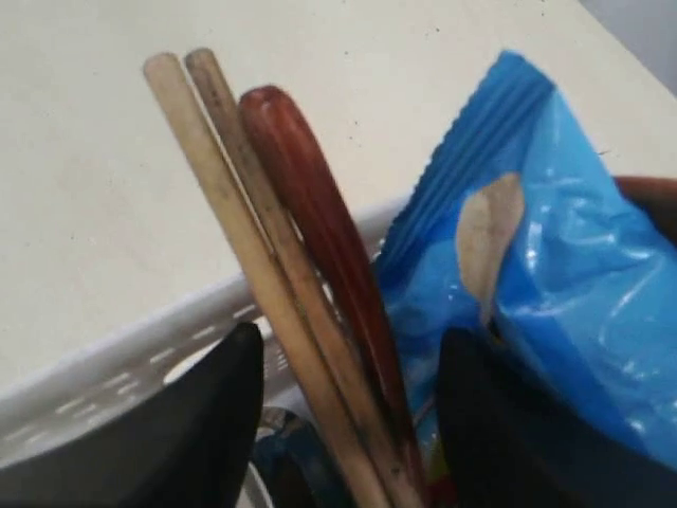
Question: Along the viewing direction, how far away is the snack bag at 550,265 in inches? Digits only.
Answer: 3

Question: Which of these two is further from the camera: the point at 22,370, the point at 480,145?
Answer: point at 22,370

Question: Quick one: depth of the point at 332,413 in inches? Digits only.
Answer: 4

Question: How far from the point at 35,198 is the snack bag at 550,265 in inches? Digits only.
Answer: 7

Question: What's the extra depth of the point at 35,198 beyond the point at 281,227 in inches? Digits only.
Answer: 4

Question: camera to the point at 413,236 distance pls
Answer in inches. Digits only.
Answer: 4

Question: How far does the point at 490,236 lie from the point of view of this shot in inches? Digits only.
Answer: 3

